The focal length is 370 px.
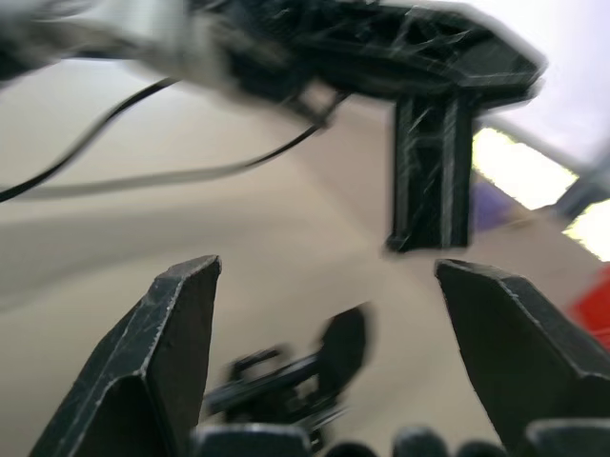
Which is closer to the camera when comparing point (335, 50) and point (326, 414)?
point (335, 50)

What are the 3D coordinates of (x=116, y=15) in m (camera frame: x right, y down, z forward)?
(-0.088, -0.097, 0.172)

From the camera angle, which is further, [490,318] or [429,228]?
[429,228]

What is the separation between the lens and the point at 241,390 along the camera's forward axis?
0.20 metres

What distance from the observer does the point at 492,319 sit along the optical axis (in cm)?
7.7

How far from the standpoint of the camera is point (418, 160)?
0.11 metres

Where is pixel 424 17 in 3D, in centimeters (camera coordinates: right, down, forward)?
(3.6, -6.2, 11.1)

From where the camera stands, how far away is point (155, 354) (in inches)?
2.43

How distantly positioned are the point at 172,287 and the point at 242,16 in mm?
106

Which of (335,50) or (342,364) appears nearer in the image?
(335,50)

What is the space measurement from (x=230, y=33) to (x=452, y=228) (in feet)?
0.35

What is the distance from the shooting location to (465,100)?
4.18 inches

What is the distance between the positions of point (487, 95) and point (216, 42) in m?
0.10

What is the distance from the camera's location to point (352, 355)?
0.19 metres

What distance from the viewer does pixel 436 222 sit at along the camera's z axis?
0.11 meters

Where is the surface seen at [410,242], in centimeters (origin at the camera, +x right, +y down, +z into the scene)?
(3.2, 0.6, 11.3)

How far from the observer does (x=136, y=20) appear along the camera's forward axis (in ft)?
0.56

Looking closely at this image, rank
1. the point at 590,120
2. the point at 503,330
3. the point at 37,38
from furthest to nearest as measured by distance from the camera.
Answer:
1. the point at 590,120
2. the point at 37,38
3. the point at 503,330

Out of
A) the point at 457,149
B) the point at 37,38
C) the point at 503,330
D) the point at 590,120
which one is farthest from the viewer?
the point at 590,120

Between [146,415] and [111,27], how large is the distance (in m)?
0.18

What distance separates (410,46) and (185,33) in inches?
4.11

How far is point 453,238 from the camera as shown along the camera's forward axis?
10.7cm

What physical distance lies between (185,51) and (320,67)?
0.242ft
